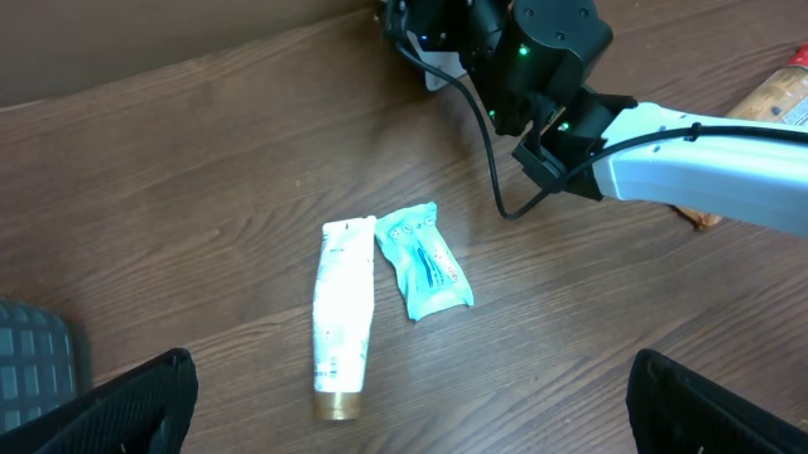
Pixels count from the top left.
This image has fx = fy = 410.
| the white tube at pixel <344, 288> width estimate | 2.4 inches |
| distance the teal packet at pixel <433, 284> to the white tube at pixel <344, 288> | 3.9 inches |
| the teal packet at pixel <433, 284> distance from lens | 17.9 inches |
